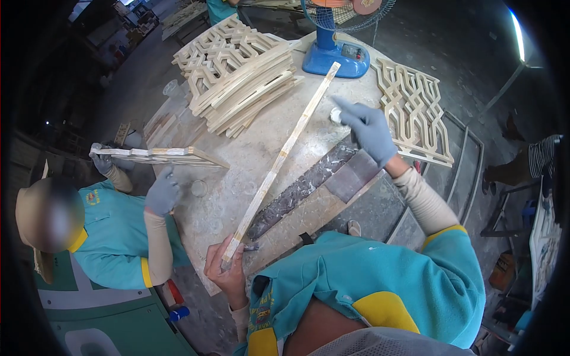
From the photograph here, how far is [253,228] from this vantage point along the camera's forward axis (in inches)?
23.83

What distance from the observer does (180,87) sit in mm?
706

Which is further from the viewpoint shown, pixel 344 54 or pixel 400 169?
pixel 344 54

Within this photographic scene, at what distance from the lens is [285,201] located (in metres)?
0.600

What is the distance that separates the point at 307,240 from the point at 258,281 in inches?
8.70

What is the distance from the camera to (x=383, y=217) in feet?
4.179

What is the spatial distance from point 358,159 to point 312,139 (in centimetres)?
17.4

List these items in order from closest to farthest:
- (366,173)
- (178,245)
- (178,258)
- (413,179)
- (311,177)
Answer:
(413,179) → (366,173) → (311,177) → (178,245) → (178,258)

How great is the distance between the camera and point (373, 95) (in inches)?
24.11

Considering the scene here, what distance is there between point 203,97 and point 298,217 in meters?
0.467

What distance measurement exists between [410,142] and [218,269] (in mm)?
644

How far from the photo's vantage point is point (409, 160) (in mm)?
1270

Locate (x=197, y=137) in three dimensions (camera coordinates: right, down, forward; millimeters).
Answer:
(-412, -199, 733)

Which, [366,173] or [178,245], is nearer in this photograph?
[366,173]

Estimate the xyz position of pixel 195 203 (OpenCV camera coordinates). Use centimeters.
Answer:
(-38.0, 9.1, 67.1)

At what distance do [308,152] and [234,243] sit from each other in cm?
41.1

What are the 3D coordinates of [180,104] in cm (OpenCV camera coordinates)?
(-58.5, -41.6, 79.2)

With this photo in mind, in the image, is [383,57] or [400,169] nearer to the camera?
[400,169]

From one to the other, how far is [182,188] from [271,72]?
1.885 ft

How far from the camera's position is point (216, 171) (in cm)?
68.4

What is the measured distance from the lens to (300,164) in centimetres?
61.4

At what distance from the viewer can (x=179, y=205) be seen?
68.4 cm

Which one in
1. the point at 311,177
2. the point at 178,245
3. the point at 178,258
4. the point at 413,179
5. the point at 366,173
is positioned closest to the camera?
the point at 413,179
